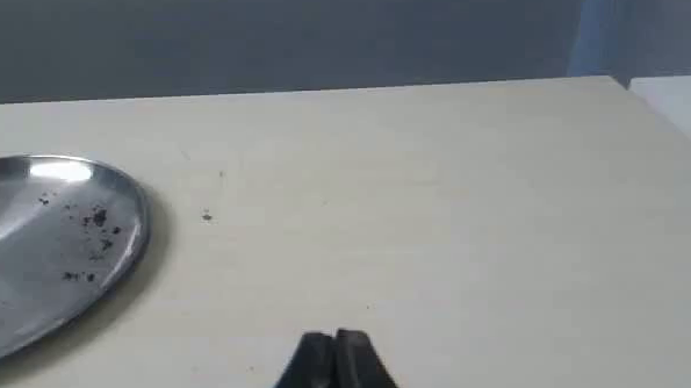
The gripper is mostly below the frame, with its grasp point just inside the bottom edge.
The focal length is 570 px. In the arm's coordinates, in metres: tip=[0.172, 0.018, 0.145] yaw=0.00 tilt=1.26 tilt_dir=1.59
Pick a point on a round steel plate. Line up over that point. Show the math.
Round steel plate: at (37, 250)
Going straight down, the gripper lands: below the picture
Gap right in the picture ≈ -0.232 m
Gap up in the picture ≈ 0.253 m
Picture right, in the arm's axes = (cos(yaw), sin(yaw)) = (cos(0.00), sin(0.00)) = (1.000, 0.000)
Picture up, in the arm's axes = (-sin(yaw), cos(yaw)) = (0.000, 1.000)
Move = gap right × picture right + gap up × picture up = -0.232 × (1.000, 0.000) + 0.253 × (0.000, 1.000) = (-0.232, 0.253) m
New position = tip + move = (0.172, 0.018) + (-0.232, 0.253) = (-0.060, 0.271) m
Distance to move = √((-0.232)² + 0.253²) = 0.343 m
Lined up before the move (within 0.02 m)? 0.343 ≥ 0.02, so no
